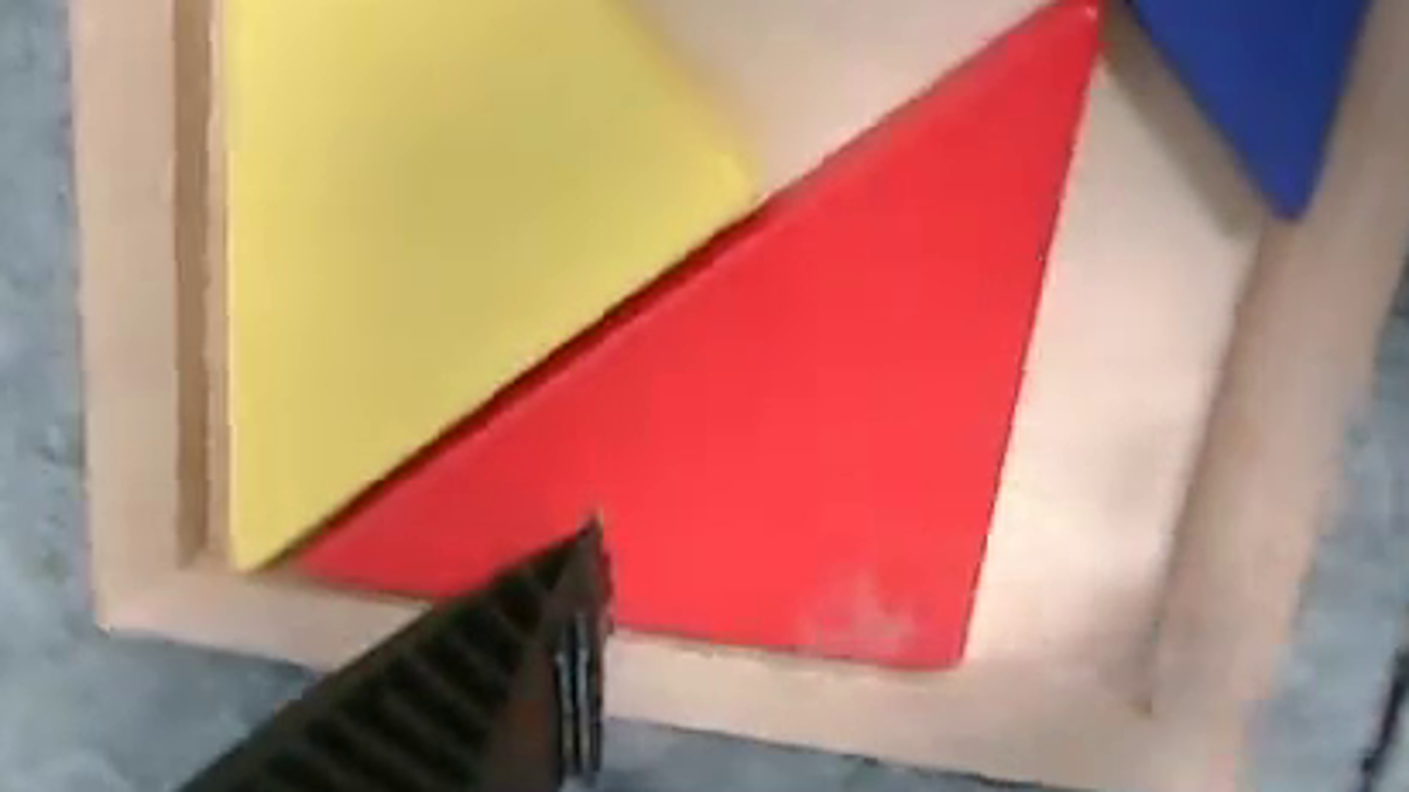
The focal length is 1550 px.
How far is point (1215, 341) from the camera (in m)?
0.150
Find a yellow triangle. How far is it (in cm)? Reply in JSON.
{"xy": [471, 152], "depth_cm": 14.6}
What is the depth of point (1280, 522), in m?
0.154
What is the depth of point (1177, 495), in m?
0.157
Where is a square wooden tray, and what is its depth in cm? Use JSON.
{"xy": [1174, 468], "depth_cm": 15.6}
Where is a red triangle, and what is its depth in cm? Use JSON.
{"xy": [783, 426], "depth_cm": 15.5}
